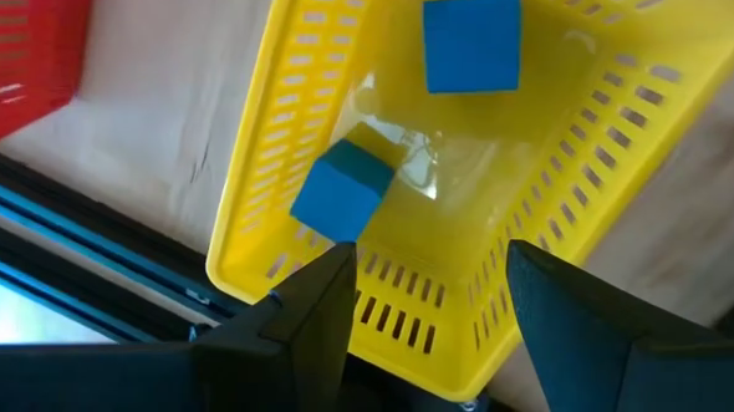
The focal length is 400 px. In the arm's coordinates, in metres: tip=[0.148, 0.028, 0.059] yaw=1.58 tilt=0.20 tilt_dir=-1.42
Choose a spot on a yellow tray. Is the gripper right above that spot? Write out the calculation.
Yellow tray: at (525, 163)
Going straight down, the gripper lands at: (457, 171)
Offset right in the picture ~ 0.028 m
Offset up in the picture ~ 0.006 m
Picture right, in the arm's axes = (cos(yaw), sin(yaw)) = (cos(1.58), sin(1.58)) = (-0.009, 1.000)
Picture up, in the arm's axes = (-sin(yaw), cos(yaw)) = (-1.000, -0.009)
Move = offset right * picture right + offset up * picture up = 0.028 * (-0.009, 1.000) + 0.006 * (-1.000, -0.009) = (-0.006, 0.028) m
New position = tip + move = (0.148, 0.028) + (-0.006, 0.028) = (0.142, 0.056) m
Distance to move = sqrt((-0.006)**2 + 0.028**2) = 0.029 m
Lined up (within 0.02 m)? 0.029 >= 0.02, so no
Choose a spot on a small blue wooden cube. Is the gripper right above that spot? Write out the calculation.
Small blue wooden cube: at (473, 24)
Going straight down, the gripper lands at: (457, 171)
Offset right in the picture ~ 0.005 m
Offset up in the picture ~ 0.060 m
Picture right, in the arm's axes = (cos(yaw), sin(yaw)) = (cos(1.58), sin(1.58)) = (-0.009, 1.000)
Picture up, in the arm's axes = (-sin(yaw), cos(yaw)) = (-1.000, -0.009)
Move = offset right * picture right + offset up * picture up = 0.005 * (-0.009, 1.000) + 0.060 * (-1.000, -0.009) = (-0.060, 0.004) m
New position = tip + move = (0.148, 0.028) + (-0.060, 0.004) = (0.088, 0.032) m
Distance to move = sqrt((-0.060)**2 + 0.004**2) = 0.060 m
Lined up (within 0.02 m)? 0.060 >= 0.02, so no
